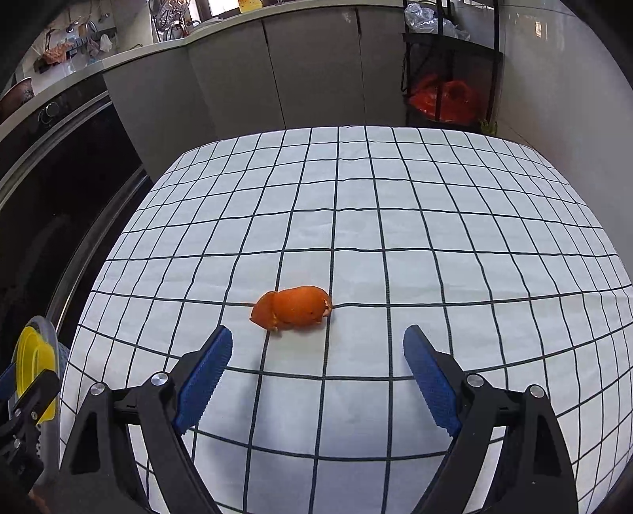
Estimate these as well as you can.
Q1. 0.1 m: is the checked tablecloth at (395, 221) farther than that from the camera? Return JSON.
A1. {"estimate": true}

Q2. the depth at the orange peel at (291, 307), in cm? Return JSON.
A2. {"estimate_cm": 13.9}

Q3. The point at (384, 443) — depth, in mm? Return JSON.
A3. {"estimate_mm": 103}

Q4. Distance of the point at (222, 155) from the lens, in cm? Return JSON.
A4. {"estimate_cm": 32.0}

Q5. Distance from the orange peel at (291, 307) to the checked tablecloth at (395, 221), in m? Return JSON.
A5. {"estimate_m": 0.118}

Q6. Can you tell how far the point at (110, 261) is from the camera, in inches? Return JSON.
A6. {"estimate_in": 9.0}

